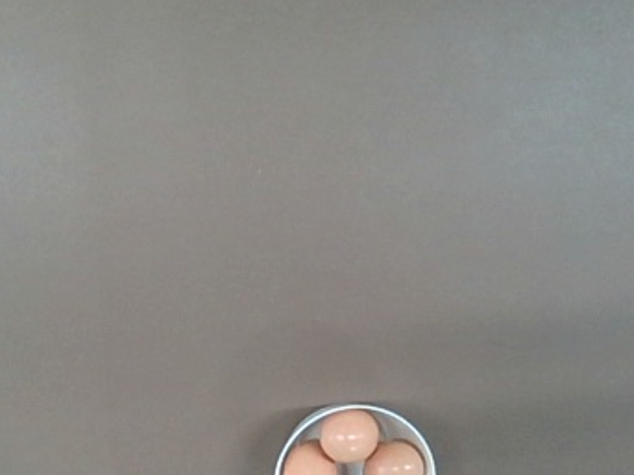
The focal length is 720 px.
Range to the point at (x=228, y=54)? About 52.8cm.
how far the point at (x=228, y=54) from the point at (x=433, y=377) Looks like 28.7cm.
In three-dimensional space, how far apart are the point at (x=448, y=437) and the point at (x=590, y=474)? About 12.1cm apart.
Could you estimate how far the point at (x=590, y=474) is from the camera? Around 58.4cm.
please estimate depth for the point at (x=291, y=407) The depth is 54.7cm.
